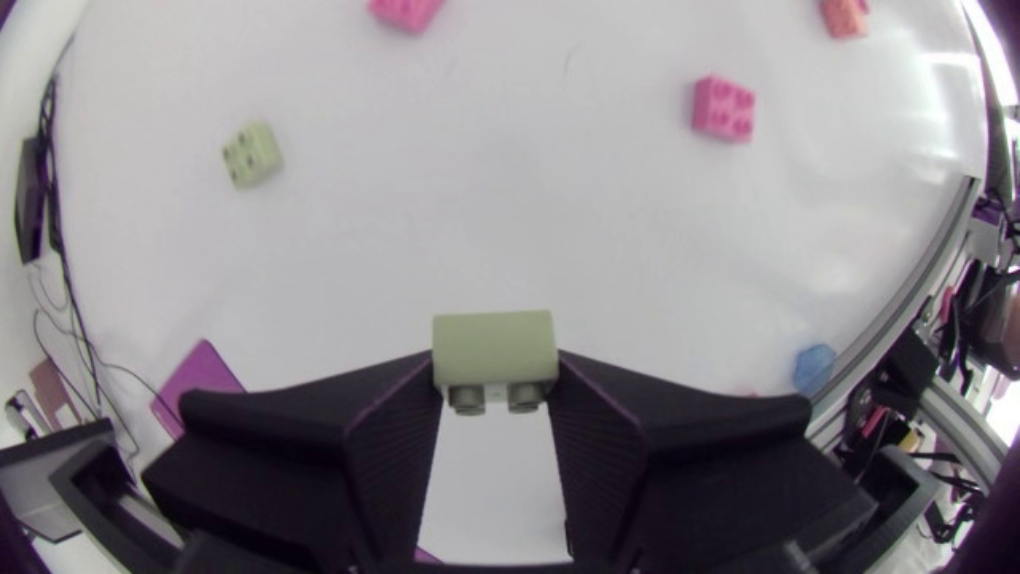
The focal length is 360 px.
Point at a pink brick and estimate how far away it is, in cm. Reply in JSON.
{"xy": [724, 101], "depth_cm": 15.0}
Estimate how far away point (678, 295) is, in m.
0.198
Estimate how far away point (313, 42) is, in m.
0.169
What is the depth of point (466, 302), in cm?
20.6
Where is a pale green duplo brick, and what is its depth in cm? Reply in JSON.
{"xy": [494, 348], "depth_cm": 8.8}
